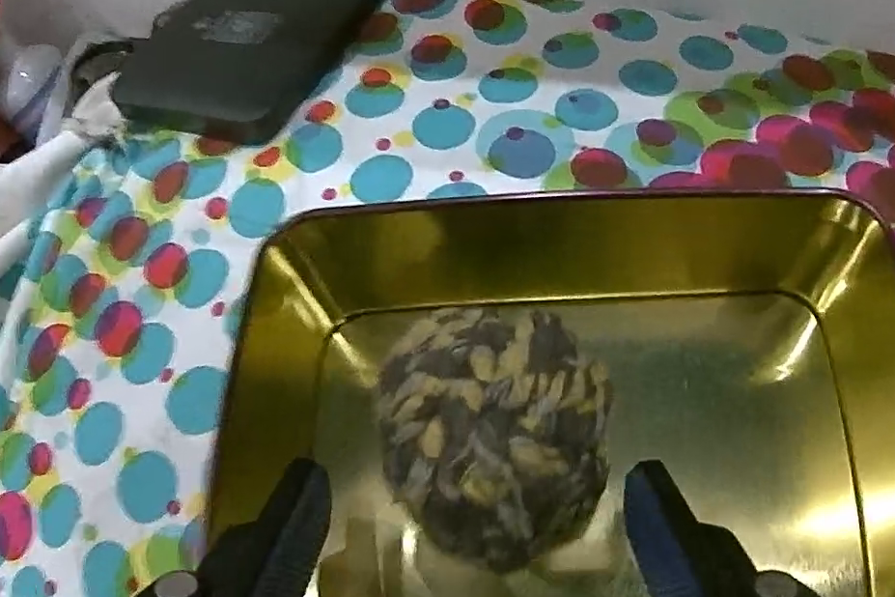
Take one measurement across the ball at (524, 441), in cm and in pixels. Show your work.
True span ≈ 4.6 cm
Edges: (378, 441), (604, 441)
Span in pixels = 604 - 378 = 226 px
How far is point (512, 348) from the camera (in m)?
0.12
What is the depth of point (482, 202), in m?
0.13
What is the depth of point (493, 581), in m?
0.14
